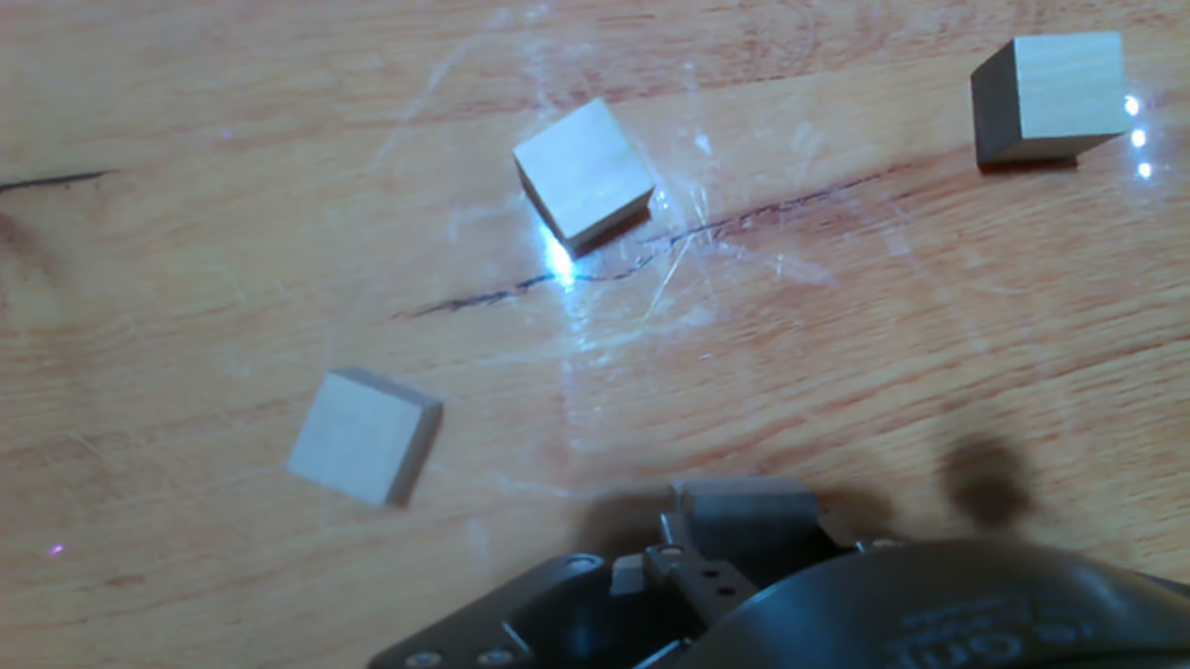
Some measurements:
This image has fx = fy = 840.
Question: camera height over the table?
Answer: 26.5 centimeters

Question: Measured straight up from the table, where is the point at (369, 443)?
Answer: 3.0 centimeters

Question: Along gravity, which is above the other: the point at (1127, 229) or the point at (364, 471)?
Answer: the point at (364, 471)

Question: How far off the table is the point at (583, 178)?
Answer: 3.0 centimeters

